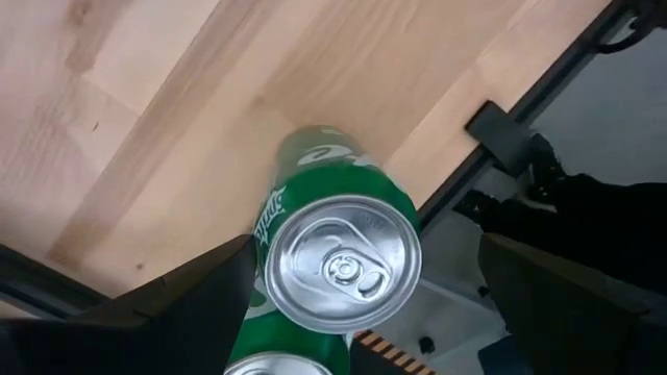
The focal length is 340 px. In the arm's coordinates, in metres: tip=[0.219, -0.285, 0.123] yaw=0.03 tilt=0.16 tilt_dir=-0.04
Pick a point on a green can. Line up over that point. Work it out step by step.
Green can: pixel (344, 259)
Going straight down, the gripper lands at: (364, 243)
Gap right in the image ≈ -0.007 m
Gap up in the image ≈ -0.006 m
Image right, in the arm's axes = (cos(yaw), sin(yaw)) = (cos(0.03), sin(0.03)) = (1.000, 0.030)
Image up, in the arm's axes = (-sin(yaw), cos(yaw)) = (-0.030, 1.000)
Move = gap right * image right + gap up * image up = -0.007 * (1.000, 0.030) + (-0.006) * (-0.030, 1.000) = (-0.007, -0.006) m
Target = tip + move = (0.219, -0.285) + (-0.007, -0.006) = (0.212, -0.291) m
Distance to move = sqrt((-0.007)^2 + (-0.006)^2) = 0.009 m
Lined up before moving (within 0.02 m)? 0.009 < 0.02, so yes
